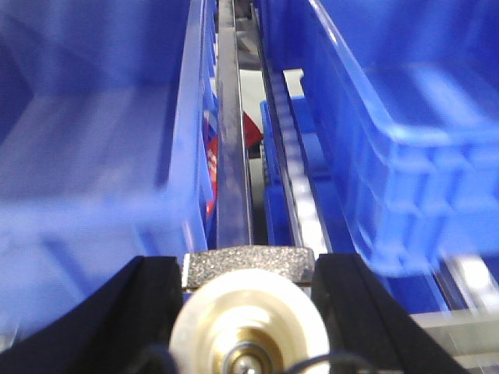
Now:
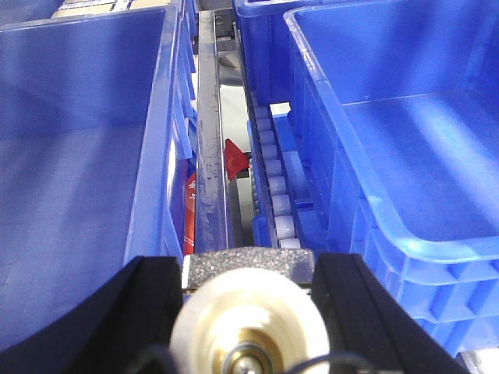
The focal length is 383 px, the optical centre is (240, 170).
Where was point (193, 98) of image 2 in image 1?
[215, 64]
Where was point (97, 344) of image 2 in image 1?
on the gripper
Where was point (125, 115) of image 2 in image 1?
[152, 74]
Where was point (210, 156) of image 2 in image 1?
[229, 104]
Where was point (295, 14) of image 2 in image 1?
out of view
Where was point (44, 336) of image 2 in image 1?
on the gripper
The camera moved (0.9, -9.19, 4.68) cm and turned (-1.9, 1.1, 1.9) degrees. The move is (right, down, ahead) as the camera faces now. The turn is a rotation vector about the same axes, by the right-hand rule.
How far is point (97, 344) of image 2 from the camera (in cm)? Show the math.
In image 1: it moves with the camera, so can't triangulate
Depth by eye: about 7.3 cm
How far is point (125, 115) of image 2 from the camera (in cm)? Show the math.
In image 1: (152, 74)
Lens distortion: small
With the camera's turn undone = (152, 74) rotated by (1.9, -1.1, -1.9) degrees = (140, 63)
Shift in y = 63 - 115 = -52 px
Pixels from centre = 63 - 170 = -107 px
Depth = (focal length * move down - pixels from centre * move ahead) / shift = (383 * (-9.19) - (-107) * 4.68) / (-52) = (-3519.77 - (-500.76)) / (-52) = -3019.01 / (-52) = 58.1 cm
